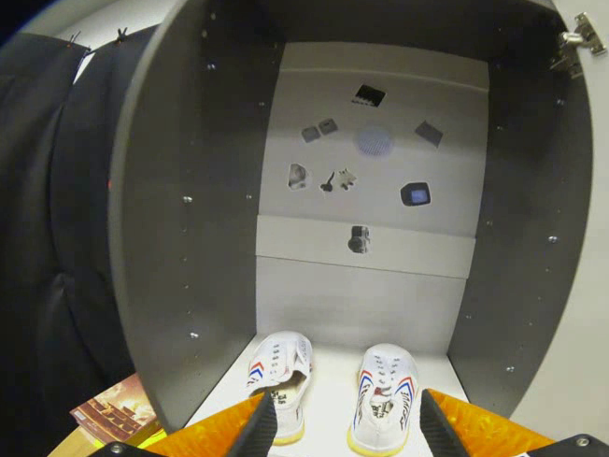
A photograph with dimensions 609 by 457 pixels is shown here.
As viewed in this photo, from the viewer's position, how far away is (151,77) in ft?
0.649

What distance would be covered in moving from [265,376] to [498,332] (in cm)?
28.4

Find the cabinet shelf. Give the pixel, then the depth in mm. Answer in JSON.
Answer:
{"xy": [330, 408], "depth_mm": 308}

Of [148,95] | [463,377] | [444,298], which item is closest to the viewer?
[148,95]

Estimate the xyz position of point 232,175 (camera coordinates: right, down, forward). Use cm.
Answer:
(-9.4, -8.0, 38.2)

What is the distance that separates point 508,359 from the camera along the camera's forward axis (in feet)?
0.791

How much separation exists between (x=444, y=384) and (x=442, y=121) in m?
0.462

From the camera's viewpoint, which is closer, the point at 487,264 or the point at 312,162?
the point at 487,264

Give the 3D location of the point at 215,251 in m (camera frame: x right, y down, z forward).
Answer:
(-0.109, 0.029, 0.360)

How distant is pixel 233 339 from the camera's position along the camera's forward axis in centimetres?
41.5

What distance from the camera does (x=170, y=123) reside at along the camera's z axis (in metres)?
0.243

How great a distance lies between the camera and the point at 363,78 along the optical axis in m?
0.441

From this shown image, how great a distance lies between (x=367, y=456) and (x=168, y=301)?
0.887 feet

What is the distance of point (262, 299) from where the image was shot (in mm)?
501

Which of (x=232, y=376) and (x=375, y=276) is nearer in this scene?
(x=232, y=376)

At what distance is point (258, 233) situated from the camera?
48.9 centimetres

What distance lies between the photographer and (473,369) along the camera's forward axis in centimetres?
32.3

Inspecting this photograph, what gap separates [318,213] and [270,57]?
0.304m
